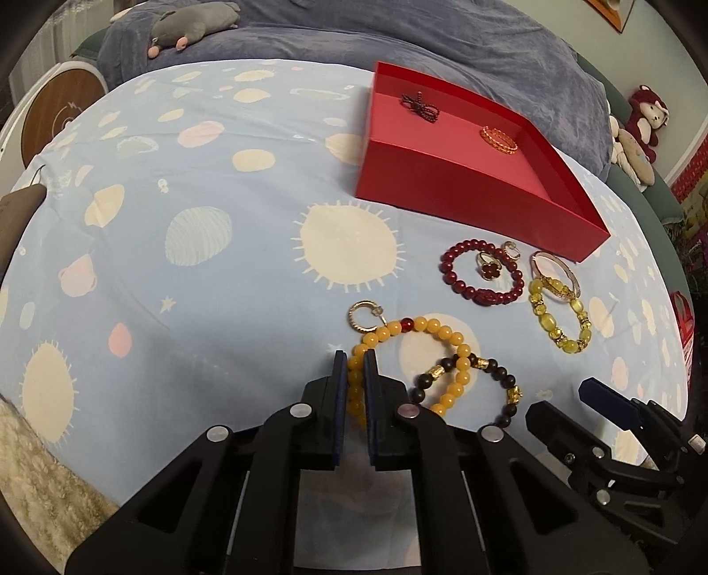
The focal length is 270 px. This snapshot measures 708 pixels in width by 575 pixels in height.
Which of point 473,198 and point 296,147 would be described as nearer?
point 473,198

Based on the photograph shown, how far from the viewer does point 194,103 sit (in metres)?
0.227

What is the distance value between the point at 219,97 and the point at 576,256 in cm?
43.0

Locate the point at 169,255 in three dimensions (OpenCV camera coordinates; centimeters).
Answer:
(-10.9, -1.9, 13.3)

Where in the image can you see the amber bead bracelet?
(424, 354)

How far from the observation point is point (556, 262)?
20.2cm

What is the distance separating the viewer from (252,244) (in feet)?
0.487

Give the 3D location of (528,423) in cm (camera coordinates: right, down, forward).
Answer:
(8.9, 6.9, 10.5)

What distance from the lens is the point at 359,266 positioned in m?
0.156

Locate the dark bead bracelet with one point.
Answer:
(482, 380)

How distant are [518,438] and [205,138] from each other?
1.077 feet

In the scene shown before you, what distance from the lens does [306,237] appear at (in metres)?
0.158

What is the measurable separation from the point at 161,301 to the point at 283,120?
0.203m

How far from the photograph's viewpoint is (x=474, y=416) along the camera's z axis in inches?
4.86

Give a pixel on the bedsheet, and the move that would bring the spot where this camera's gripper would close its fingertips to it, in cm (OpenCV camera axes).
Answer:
[199,288], offset (-8.2, -3.4, -0.2)

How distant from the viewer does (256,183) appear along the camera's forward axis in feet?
0.567

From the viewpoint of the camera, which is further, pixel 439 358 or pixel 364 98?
pixel 364 98

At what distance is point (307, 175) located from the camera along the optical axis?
186 millimetres

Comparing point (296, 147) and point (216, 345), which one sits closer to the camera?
point (216, 345)

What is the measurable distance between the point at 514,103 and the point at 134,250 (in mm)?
1110
